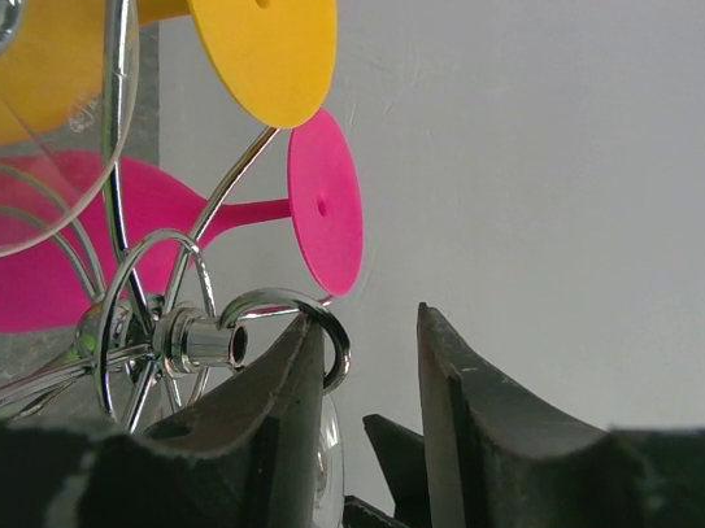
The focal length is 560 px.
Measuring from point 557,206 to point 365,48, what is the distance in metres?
0.316

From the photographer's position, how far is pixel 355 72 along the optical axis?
0.720 metres

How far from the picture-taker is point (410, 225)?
0.723 meters

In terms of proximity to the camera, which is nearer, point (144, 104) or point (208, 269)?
point (144, 104)

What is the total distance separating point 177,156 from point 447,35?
0.390 metres

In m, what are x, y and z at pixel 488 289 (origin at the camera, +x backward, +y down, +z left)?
(-0.709, 0.033, -0.174)

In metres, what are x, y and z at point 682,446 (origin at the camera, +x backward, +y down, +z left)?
(-0.032, 0.011, -0.019)

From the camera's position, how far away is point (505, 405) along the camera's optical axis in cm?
8.4

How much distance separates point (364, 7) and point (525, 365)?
50.2 cm

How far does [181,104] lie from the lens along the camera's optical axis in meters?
0.772

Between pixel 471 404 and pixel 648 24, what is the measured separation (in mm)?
719

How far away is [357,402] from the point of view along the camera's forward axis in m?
0.758

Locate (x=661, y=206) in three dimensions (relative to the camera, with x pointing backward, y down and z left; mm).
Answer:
(-657, -69, -373)

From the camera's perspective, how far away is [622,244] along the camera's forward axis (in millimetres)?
670

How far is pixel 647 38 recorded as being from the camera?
2.112 feet

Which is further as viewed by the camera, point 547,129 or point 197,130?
point 197,130

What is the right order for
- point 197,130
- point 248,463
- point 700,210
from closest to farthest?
1. point 248,463
2. point 700,210
3. point 197,130

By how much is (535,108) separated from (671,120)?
160 millimetres

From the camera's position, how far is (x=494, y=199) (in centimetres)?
69.8

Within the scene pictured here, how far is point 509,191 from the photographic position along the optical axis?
2.274ft

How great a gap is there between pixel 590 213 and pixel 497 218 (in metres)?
0.112

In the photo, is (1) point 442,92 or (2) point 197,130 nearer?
(1) point 442,92

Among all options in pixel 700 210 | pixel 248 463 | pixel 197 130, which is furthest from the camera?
pixel 197 130
